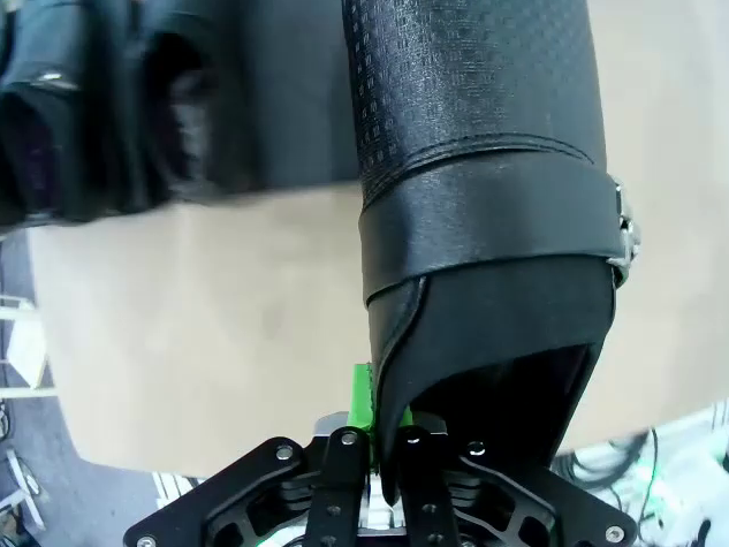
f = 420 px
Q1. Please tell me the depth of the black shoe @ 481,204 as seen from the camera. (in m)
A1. 0.082

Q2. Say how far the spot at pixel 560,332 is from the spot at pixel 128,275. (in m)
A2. 0.450

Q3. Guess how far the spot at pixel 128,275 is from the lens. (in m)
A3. 0.412

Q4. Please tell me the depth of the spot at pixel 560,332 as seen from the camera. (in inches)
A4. 3.2

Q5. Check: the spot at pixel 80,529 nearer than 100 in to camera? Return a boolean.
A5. true

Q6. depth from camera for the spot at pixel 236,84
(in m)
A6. 0.295

